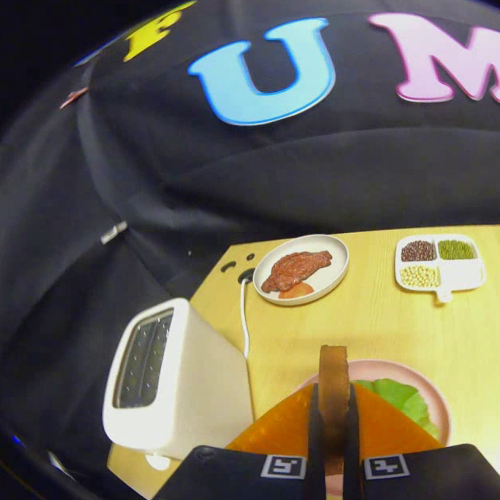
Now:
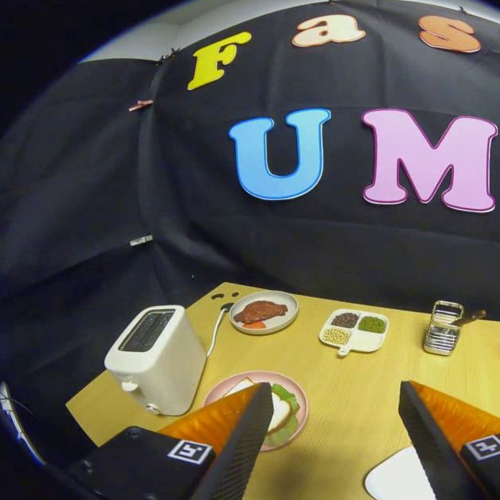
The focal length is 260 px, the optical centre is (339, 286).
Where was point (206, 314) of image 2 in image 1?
[221, 295]
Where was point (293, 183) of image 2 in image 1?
[296, 95]
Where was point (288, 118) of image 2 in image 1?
[268, 34]
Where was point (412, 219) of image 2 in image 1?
[466, 117]
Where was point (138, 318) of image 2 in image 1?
[125, 339]
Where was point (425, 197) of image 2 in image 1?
[474, 94]
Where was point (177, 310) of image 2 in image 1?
[177, 306]
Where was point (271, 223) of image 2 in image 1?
[274, 154]
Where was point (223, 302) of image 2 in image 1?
[238, 271]
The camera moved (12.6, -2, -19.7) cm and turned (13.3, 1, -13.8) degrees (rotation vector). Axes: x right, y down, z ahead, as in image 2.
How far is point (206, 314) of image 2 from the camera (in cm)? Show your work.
In image 1: (221, 295)
Lens distortion: too large to triangulate
Depth: about 72.4 cm
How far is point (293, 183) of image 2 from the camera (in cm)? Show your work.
In image 1: (296, 95)
Lens distortion: too large to triangulate
Depth: about 65.9 cm
